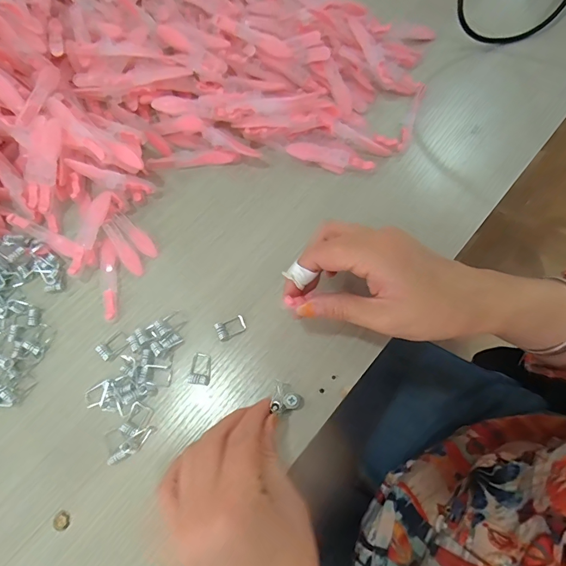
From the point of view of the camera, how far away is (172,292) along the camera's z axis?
321mm

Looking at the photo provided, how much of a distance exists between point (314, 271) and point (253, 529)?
14.7 centimetres

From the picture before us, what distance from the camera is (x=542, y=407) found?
445 mm

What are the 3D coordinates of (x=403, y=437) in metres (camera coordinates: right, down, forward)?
(0.142, 0.183, 0.454)

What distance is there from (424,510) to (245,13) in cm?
51.5

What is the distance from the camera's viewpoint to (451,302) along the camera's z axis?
0.765 ft

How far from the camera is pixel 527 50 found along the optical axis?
0.383 m

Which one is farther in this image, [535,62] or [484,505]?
[535,62]

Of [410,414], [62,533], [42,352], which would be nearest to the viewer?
[62,533]

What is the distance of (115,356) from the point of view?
0.301m

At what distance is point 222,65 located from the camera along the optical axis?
0.368 metres

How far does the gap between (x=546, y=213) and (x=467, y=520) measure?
111.0 centimetres

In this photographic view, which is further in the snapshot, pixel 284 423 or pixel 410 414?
pixel 410 414

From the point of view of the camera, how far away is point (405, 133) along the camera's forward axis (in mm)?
355

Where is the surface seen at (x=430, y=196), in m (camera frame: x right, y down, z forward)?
(0.132, -0.078, 0.345)

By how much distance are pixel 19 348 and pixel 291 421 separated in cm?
21.9

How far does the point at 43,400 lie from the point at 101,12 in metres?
0.396

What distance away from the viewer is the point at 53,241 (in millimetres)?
329

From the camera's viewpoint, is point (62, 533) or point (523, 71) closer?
point (62, 533)

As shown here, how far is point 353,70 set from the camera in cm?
37.5

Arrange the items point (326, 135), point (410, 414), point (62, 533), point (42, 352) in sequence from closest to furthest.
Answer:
1. point (62, 533)
2. point (42, 352)
3. point (326, 135)
4. point (410, 414)

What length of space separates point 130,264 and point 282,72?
23.6 cm

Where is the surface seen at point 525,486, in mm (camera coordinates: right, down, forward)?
(165, 138, 261)
